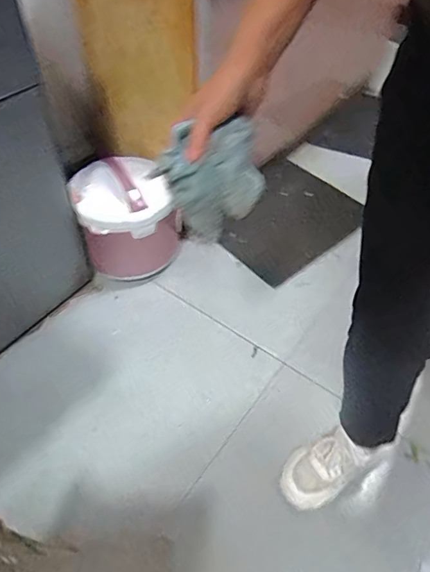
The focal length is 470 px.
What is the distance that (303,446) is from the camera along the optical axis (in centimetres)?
90.4

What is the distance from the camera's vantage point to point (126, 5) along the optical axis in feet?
3.19

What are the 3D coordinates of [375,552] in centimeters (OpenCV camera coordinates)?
(27.1, 44.6, 81.8)

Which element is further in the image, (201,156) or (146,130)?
(146,130)

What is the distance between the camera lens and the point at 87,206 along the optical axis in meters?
1.04

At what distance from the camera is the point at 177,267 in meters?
1.21

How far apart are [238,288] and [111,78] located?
616 mm

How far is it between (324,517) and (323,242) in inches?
30.57

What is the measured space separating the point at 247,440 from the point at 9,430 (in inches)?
18.39

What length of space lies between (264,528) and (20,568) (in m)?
0.42

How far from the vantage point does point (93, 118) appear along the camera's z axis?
1237 millimetres

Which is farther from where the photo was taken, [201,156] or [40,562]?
[40,562]

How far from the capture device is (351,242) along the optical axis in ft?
4.10

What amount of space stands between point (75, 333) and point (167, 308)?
0.22 meters

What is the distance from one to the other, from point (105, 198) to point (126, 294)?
0.829ft

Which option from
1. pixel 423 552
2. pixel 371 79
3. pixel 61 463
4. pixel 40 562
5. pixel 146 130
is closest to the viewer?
pixel 40 562

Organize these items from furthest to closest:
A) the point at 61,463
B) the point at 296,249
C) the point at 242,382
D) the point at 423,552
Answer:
the point at 296,249
the point at 242,382
the point at 61,463
the point at 423,552

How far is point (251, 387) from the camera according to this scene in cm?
101.9

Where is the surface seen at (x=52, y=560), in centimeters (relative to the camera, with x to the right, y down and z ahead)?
(-19.0, 32.1, 58.5)

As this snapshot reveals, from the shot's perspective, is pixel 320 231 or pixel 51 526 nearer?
pixel 51 526

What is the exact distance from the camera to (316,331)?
3.556 feet

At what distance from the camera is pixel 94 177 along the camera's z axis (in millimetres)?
1082

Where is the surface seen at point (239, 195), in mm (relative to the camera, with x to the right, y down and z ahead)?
(27, -102, 515)
